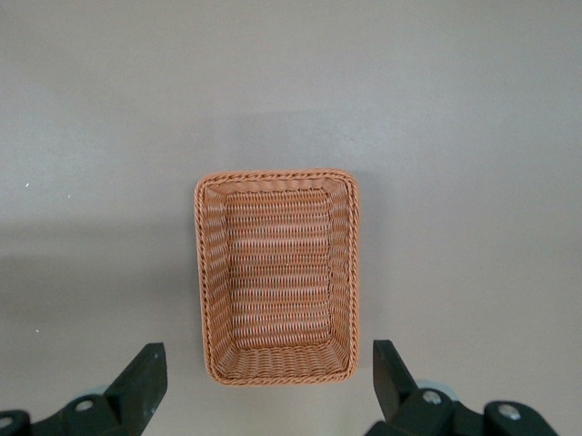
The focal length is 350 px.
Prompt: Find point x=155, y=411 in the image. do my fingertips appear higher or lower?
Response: Higher.

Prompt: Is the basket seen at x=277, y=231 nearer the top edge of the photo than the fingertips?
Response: Yes.

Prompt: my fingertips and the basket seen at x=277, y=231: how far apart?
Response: 41.4 cm.

